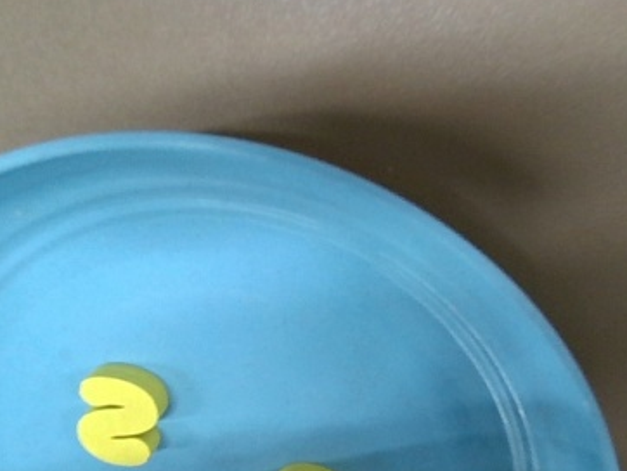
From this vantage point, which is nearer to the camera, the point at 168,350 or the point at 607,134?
the point at 607,134

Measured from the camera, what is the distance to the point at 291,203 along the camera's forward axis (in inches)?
5.62

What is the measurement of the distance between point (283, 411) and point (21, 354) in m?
0.065

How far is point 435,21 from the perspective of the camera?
0.141m

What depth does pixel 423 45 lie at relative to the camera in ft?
0.468

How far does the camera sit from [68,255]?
15.8cm

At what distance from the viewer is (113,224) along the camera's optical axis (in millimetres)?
154

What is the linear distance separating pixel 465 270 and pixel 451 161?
0.028m

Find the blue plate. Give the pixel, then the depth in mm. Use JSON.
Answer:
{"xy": [513, 383], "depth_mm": 143}

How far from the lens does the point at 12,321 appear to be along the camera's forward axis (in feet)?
0.544

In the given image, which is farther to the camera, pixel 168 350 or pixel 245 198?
pixel 168 350

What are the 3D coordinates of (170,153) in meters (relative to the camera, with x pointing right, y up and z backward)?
(-0.027, 0.015, -0.133)

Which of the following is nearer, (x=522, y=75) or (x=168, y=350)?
(x=522, y=75)

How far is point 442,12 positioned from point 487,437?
96mm

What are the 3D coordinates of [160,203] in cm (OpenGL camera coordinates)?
(-3.3, 0.7, -14.9)

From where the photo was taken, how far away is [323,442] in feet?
0.541

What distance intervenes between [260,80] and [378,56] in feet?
0.084

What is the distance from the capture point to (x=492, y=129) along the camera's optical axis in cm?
14.5
